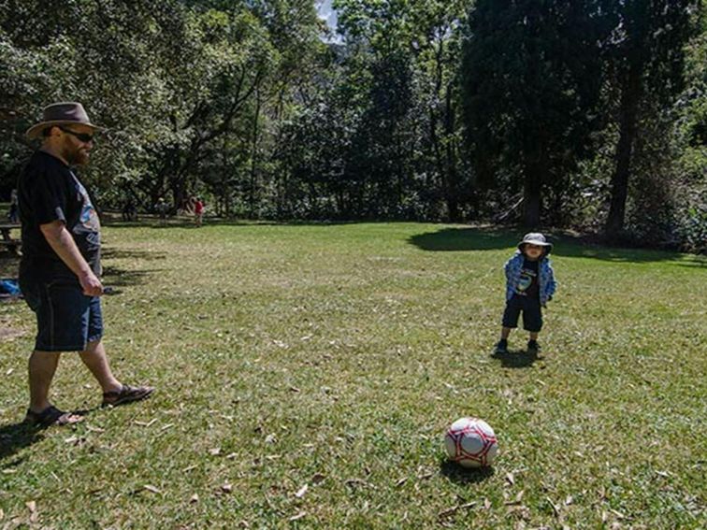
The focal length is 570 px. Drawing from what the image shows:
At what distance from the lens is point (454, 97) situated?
29453mm

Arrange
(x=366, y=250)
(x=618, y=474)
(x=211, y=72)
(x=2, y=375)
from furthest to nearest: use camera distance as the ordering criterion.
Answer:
1. (x=366, y=250)
2. (x=211, y=72)
3. (x=2, y=375)
4. (x=618, y=474)

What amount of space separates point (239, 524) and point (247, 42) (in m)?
28.3

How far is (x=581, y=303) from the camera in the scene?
8648mm

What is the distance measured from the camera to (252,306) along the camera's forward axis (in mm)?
8141

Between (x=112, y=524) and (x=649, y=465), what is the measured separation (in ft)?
9.83

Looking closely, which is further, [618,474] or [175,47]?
[175,47]

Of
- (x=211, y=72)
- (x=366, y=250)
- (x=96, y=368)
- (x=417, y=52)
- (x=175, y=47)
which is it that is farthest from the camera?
(x=417, y=52)

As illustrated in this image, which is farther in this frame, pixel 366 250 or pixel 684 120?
pixel 684 120

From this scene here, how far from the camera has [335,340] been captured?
6.25 metres

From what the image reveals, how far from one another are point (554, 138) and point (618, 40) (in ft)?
13.8

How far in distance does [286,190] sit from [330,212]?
298 centimetres

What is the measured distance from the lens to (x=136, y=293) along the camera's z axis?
9.09 meters

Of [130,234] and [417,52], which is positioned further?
[417,52]

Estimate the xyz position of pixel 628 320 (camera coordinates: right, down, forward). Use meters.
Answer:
(3.65, 0.73, 7.55)

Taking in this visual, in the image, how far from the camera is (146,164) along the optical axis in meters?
27.8

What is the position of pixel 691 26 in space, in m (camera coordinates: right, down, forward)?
(11.74, -8.28, 19.75)

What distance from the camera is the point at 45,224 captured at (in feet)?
10.8

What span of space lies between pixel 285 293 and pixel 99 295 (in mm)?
5732

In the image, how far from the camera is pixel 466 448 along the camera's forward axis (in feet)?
10.8

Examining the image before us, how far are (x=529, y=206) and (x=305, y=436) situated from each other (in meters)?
21.4

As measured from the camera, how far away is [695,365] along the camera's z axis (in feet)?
17.8

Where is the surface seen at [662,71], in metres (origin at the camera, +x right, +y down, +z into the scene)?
(10.73, -6.72, 19.75)
